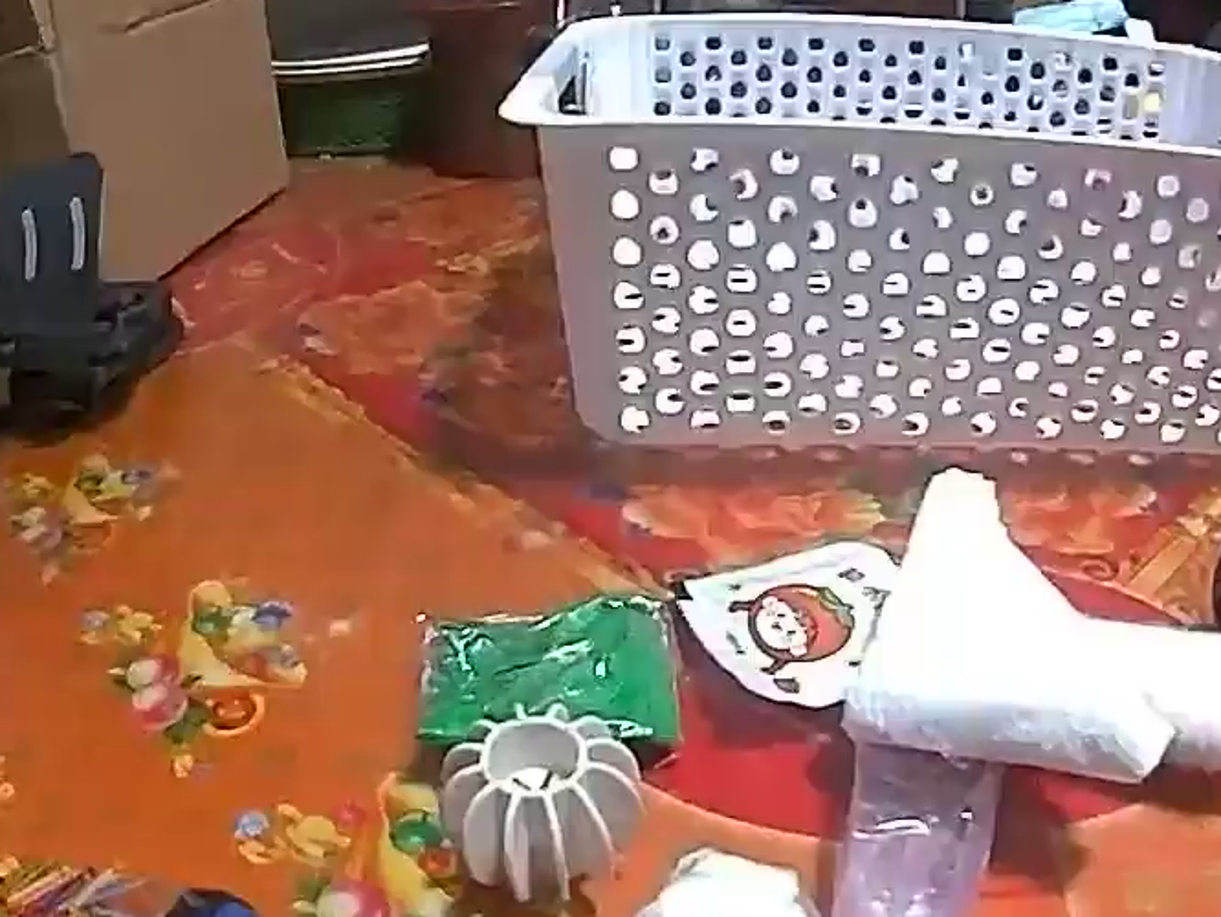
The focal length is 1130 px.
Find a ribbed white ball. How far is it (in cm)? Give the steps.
Position in the image: (536, 800)
Edge pixels: (489, 728), (598, 882)
Apparent size = √((598 − 489)² + (882 − 728)²) = 189 px
True size ≈ 4.0 cm
Distance from the camera = focal length × true size ÷ apparent size = 1130 × 4.0 ÷ 189 = 23.9 cm
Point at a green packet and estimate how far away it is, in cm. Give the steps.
Position in the image: (550, 662)
Edge pixels: (422, 673), (676, 671)
Apparent size = √((676 − 422)² + (673 − 671)²) = 254 px
True size ≈ 6.6 cm
Distance from the camera = focal length × true size ÷ apparent size = 1130 × 6.6 ÷ 254 = 29.4 cm
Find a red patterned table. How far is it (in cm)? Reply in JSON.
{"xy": [83, 809], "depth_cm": 25.3}
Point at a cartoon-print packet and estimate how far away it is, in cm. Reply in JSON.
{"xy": [789, 626], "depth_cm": 30.2}
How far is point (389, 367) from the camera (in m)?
0.448
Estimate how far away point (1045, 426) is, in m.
0.372
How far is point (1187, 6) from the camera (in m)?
1.166
